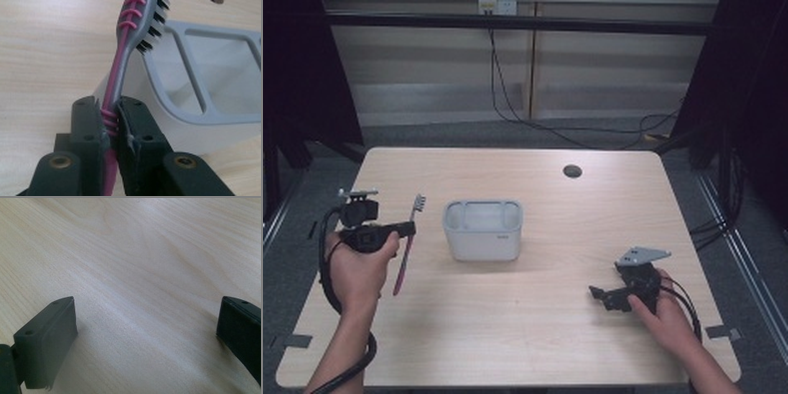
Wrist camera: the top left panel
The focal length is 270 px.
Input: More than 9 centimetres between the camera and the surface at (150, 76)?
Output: yes
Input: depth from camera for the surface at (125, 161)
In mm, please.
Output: 88 millimetres
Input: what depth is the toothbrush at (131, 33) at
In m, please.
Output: 0.111 metres
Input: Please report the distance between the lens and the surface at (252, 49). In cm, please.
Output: 23.9 centimetres
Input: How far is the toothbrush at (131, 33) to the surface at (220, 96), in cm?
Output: 21.2 centimetres
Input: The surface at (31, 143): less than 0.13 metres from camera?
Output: no
